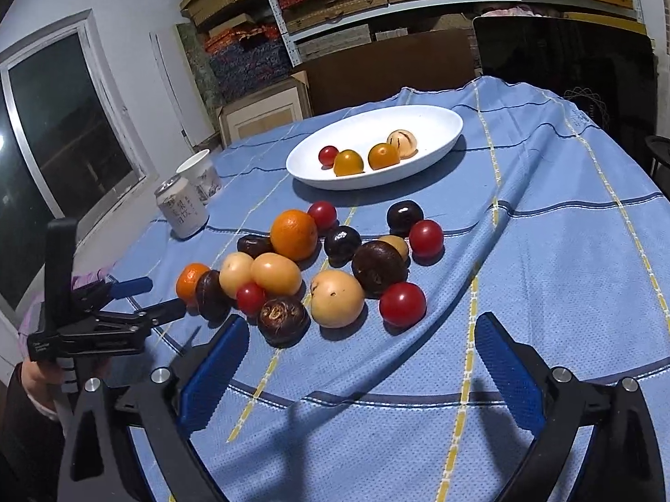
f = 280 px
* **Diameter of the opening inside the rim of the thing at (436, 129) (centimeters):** 24
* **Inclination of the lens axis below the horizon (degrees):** 39
